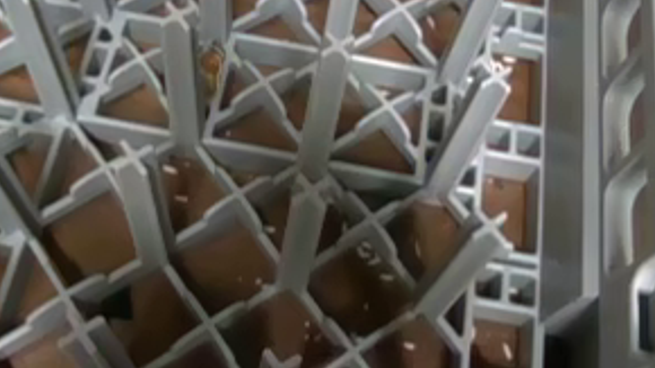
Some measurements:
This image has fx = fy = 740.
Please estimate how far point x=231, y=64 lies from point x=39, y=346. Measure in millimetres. 141 millimeters.
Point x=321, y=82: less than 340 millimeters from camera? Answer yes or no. Yes.
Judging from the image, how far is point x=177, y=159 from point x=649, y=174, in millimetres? 180 millimeters.
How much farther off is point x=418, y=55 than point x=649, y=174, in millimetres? 106 millimeters.
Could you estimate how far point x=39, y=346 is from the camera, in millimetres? 271 millimeters.
